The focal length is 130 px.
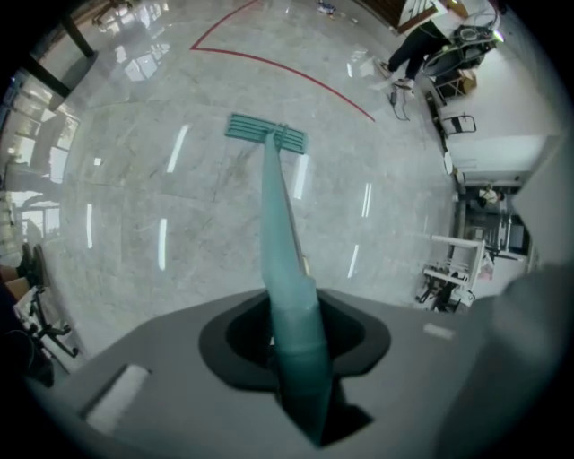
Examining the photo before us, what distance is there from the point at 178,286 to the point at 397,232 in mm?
1398

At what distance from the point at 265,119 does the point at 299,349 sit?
2.139ft

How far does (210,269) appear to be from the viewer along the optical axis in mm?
465

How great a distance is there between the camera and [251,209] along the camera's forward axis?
19.48 inches

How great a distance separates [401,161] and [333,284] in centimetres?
110.1

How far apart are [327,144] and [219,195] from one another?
53.8 cm

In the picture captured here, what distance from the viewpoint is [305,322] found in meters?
0.079

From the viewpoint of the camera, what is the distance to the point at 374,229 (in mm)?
768

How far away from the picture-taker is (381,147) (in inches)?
28.83

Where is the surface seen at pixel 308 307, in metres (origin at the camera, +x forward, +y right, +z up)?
(0.084, 0.014, -0.056)

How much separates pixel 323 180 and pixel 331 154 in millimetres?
145

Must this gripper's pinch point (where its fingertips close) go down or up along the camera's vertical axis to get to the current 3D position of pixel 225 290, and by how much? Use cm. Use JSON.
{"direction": "down", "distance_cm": 20.6}

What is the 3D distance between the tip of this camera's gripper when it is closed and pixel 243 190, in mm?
443

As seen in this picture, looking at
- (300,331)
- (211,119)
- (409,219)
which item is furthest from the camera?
(409,219)

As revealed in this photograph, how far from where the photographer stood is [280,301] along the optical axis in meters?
0.087

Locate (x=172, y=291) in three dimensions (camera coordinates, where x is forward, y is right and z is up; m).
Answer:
(0.414, -0.460, -0.262)

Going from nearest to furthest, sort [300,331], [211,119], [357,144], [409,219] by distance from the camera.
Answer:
[300,331]
[211,119]
[357,144]
[409,219]

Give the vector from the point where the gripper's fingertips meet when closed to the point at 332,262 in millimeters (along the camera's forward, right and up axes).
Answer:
(557, 225, -131)

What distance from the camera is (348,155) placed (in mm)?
629

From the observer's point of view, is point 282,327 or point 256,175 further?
point 256,175

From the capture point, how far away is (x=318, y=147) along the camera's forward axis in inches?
22.08

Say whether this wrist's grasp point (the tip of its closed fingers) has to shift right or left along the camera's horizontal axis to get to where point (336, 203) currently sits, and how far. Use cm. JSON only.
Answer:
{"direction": "right", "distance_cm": 23.3}

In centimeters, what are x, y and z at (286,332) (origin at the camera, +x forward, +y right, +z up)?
(7.7, -0.1, -7.1)

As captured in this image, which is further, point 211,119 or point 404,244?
point 404,244

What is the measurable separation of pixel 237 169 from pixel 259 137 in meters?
0.158

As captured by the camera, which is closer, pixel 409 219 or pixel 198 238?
pixel 198 238

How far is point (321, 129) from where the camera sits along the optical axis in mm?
555
